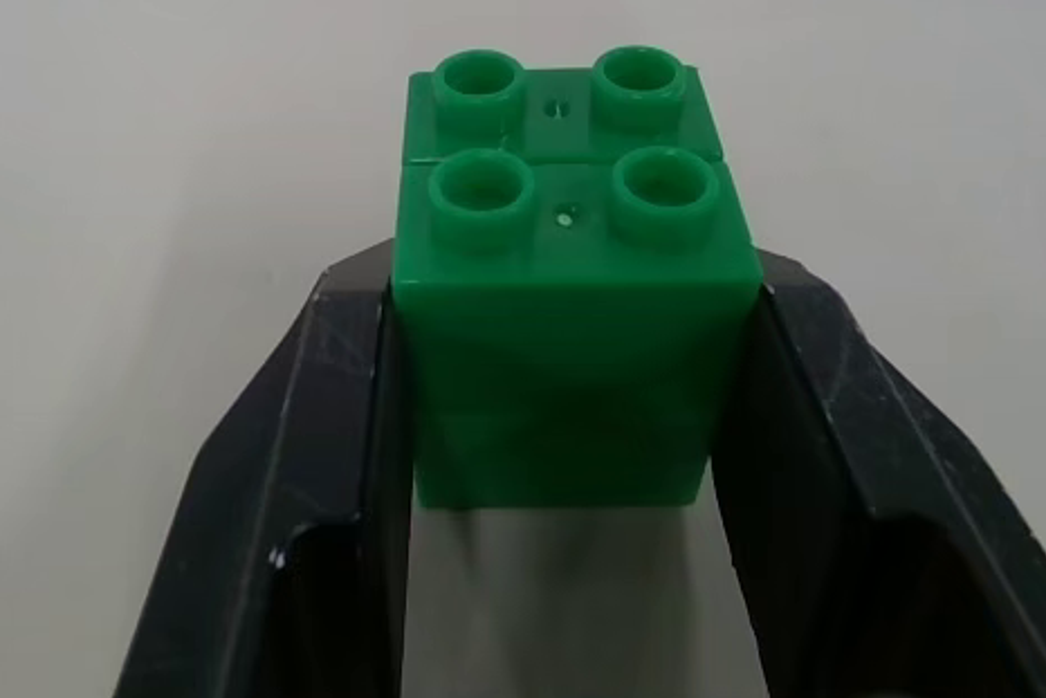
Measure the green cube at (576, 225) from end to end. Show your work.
True size ≈ 4.6 cm
Edge pixels: (576, 70), (576, 503)
Size in the image = 503 - 70 = 433 px
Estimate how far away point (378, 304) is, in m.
0.076
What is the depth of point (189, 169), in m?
0.137
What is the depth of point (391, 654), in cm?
7.8
